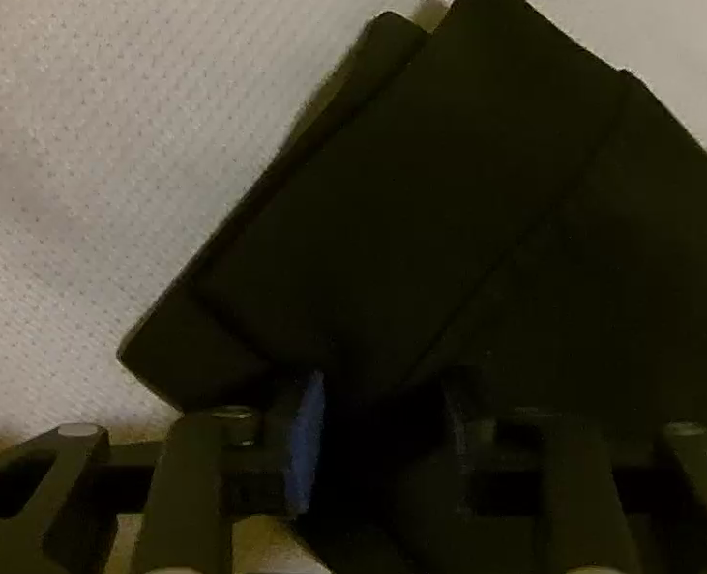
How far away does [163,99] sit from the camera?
0.17 meters

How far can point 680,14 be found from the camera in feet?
0.87

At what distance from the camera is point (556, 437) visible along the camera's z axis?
99 millimetres

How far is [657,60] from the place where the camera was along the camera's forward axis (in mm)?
256

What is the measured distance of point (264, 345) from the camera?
162mm

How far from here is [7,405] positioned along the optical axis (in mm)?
149

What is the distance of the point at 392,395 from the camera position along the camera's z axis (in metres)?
0.17
